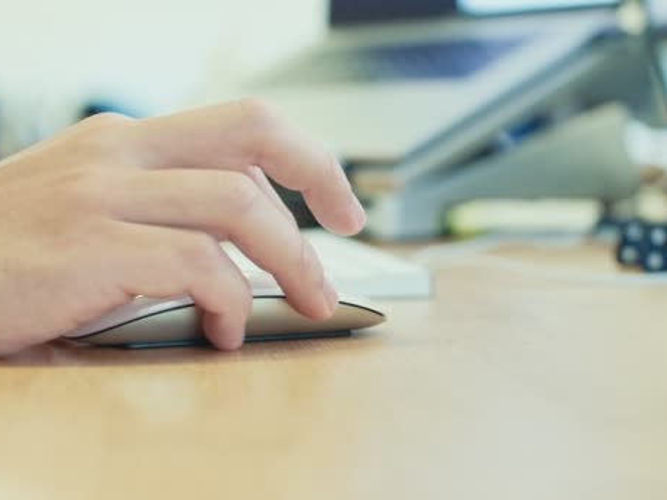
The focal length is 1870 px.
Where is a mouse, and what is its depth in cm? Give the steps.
Location: (187, 323)
Edges: (65, 335), (383, 315)
Size in the image = √((383 - 65)² + (335 - 315)²) = 319 px
Actual size ≈ 11.0 cm
Depth = focal length · actual size / size in the image = 1870 · 11.0 / 319 = 64.5 cm
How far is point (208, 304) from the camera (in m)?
0.622
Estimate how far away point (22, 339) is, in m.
0.624
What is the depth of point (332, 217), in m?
0.656
